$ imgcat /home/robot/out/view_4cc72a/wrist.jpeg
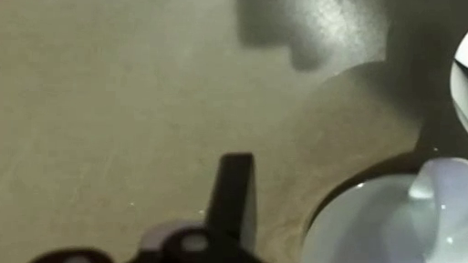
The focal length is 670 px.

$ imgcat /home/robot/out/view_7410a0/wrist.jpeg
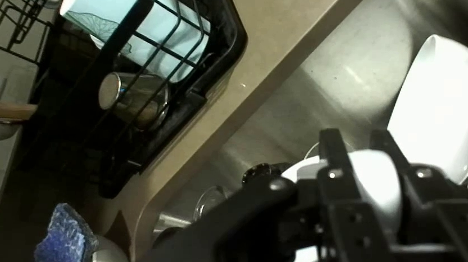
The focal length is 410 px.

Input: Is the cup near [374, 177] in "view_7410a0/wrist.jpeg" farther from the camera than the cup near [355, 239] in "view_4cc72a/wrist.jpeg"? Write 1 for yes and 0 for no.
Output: 0
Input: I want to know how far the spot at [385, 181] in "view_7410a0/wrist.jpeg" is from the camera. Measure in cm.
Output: 12.5 cm
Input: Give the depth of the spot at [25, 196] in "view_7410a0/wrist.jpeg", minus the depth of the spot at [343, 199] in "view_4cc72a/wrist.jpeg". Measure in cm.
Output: 34.0 cm
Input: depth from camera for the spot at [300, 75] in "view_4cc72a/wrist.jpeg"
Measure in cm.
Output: 22.5 cm
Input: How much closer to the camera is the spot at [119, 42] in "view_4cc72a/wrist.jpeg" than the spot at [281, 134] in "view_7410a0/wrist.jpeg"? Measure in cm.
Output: 21.2 cm
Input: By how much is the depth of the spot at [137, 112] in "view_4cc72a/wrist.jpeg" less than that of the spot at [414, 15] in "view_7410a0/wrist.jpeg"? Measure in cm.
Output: 12.0 cm
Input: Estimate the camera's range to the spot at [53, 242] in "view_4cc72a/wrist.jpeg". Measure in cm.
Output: 27.7 cm
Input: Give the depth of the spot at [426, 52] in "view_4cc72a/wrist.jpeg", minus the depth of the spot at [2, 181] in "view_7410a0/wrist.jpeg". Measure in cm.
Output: -36.9 cm
